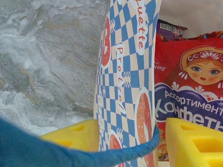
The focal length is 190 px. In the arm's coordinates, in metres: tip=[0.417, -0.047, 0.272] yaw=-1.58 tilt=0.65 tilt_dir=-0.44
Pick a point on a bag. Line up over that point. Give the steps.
Bag: at (126, 40)
Spot straight below the gripper: (103, 107)
Error right in the picture ≈ 0.006 m
Error up in the picture ≈ 0.053 m
Picture right, in the arm's axes = (cos(yaw), sin(yaw)) = (cos(-1.58), sin(-1.58)) = (-0.009, -1.000)
Picture up, in the arm's axes = (-sin(yaw), cos(yaw)) = (1.000, -0.009)
Move = error right · picture right + error up · picture up = 0.006 · (-0.009, -1.000) + 0.053 · (1.000, -0.009) = (0.053, -0.006) m
Goal = tip + move = (0.417, -0.047) + (0.053, -0.006) = (0.470, -0.053) m
Length of the move = √(0.053² + (-0.006)²) = 0.053 m
Lined up to begin with (within 0.02 m)? 0.053 ≥ 0.02, so no
